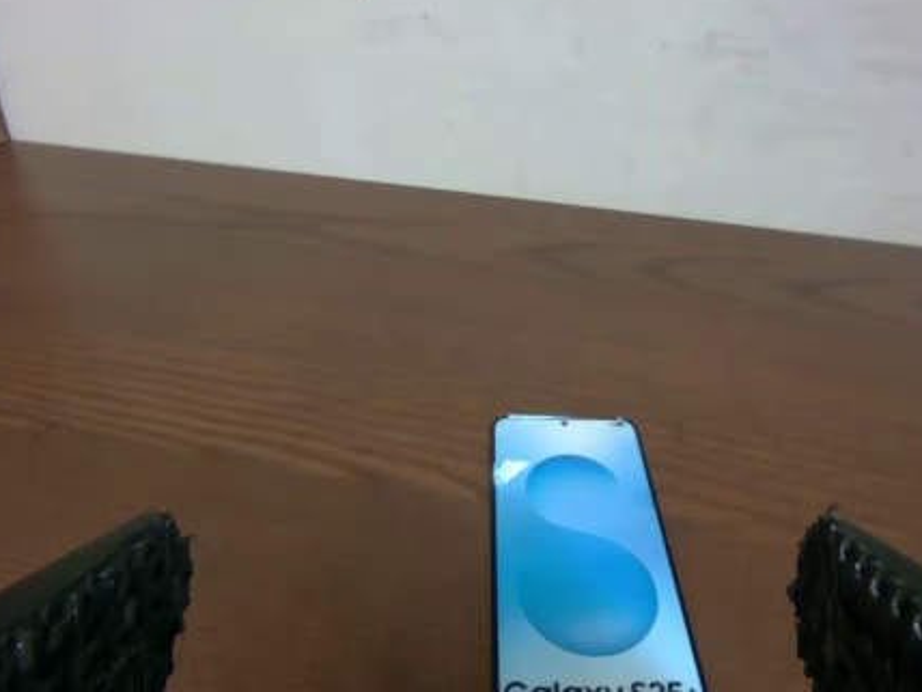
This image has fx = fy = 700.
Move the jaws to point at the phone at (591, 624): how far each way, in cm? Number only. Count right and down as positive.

(4, 15)

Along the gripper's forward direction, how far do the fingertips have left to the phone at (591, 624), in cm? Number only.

11

